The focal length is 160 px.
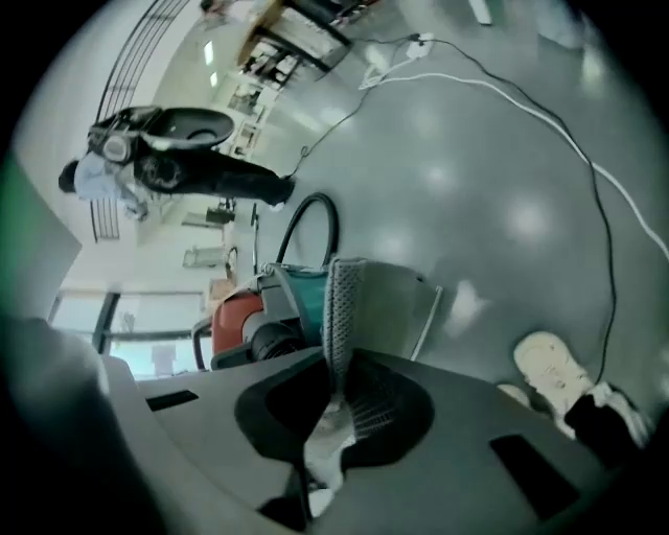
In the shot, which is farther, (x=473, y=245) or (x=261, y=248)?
(x=261, y=248)

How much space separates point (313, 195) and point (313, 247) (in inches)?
10.02

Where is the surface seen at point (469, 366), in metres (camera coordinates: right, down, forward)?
(0.322, 0.238, 0.291)

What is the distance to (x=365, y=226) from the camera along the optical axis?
0.55m

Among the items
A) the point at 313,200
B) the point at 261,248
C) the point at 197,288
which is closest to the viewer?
the point at 313,200

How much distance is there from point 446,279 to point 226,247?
4.25 metres

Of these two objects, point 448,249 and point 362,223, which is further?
point 362,223

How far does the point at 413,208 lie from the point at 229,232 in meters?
4.76

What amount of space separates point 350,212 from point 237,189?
2.524ft

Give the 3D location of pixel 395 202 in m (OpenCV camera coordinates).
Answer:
(0.178, -0.214, 0.464)

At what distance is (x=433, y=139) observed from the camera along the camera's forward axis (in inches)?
14.39

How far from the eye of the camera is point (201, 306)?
2.50 meters

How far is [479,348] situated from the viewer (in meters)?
0.28

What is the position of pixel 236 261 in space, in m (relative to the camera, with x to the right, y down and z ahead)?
(-1.920, -0.156, 2.685)

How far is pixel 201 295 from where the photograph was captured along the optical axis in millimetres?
2658

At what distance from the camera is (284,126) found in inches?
53.40

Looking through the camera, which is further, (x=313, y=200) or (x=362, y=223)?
(x=313, y=200)

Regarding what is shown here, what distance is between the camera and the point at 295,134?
109.4cm

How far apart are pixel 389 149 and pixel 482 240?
1.423 feet

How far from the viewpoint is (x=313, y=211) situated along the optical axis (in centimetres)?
77.5

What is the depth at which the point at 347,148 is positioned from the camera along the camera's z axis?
2.060ft

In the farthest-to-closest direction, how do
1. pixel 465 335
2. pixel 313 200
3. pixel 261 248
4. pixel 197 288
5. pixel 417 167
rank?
pixel 197 288, pixel 261 248, pixel 313 200, pixel 417 167, pixel 465 335

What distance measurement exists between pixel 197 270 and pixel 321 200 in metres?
3.67
